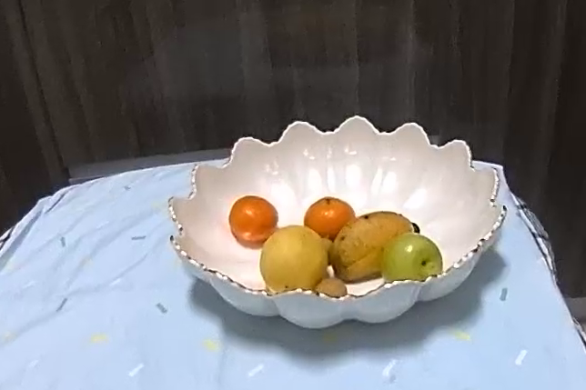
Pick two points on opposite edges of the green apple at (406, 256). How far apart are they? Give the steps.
Real span: about 4.6 cm
Endpoints: (381, 256), (441, 256)
Span in pixels = 441 - 381 = 60 px
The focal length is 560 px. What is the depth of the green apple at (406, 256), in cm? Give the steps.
Depth = focal length * real span / span in pixels = 560 * 4.6 / 60 = 42.9 cm
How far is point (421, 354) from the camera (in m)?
0.400
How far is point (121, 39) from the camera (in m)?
0.692
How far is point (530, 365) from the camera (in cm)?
37.7
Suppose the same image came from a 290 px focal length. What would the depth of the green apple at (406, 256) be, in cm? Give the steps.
Depth = focal length * real span / span in pixels = 290 * 4.6 / 60 = 22.2 cm
